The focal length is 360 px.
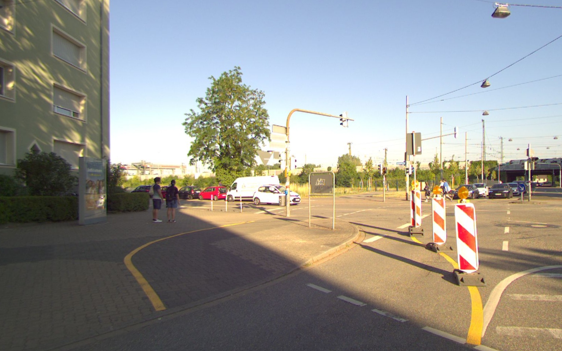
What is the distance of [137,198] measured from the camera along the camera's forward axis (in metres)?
21.6

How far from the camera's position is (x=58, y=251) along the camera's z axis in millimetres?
8021

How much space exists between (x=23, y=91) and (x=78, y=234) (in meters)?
11.1

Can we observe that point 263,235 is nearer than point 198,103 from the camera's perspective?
Yes

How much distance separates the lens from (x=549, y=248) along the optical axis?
24.8ft

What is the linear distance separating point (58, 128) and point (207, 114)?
26.2 metres

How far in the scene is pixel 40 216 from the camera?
46.0ft

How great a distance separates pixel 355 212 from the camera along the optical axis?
17.9 meters

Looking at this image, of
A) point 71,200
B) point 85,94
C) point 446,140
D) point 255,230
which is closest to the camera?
point 255,230

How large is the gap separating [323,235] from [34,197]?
10.9 metres

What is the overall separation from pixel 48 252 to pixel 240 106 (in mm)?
39076

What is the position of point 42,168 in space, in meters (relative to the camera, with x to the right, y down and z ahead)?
(-9.64, -0.27, 15.27)

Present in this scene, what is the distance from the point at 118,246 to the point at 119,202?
1213 cm

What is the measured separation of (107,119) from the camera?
2550 cm

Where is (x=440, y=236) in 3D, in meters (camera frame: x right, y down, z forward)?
(3.72, 1.36, 8.20)

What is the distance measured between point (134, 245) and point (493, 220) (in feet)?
38.5

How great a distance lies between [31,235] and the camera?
1025cm

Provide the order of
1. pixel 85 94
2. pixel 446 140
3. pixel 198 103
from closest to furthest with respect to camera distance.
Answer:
1. pixel 85 94
2. pixel 198 103
3. pixel 446 140

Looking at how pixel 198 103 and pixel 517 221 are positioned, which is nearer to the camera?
pixel 517 221

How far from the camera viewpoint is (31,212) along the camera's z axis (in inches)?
533

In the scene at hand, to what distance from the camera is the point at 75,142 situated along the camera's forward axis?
73.1ft

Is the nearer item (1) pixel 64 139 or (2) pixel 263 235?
(2) pixel 263 235

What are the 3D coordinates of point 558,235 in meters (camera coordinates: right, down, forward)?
(7.36, 1.53, 9.13)
